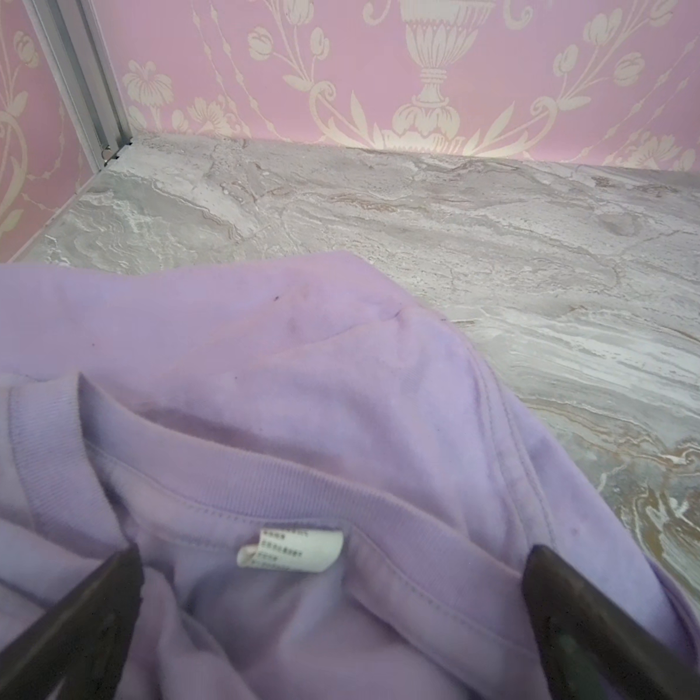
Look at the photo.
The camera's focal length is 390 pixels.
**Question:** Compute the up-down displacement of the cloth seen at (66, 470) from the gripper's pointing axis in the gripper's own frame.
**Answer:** up 0.1 cm

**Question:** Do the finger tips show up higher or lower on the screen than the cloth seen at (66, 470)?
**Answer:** lower

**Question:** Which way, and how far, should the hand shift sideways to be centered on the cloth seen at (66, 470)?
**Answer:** left 8.1 cm

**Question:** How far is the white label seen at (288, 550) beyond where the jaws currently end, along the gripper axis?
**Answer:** 1.1 cm

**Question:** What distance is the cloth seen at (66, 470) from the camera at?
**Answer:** 12.1 cm

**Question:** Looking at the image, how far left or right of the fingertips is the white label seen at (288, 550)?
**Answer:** left 1.1 cm

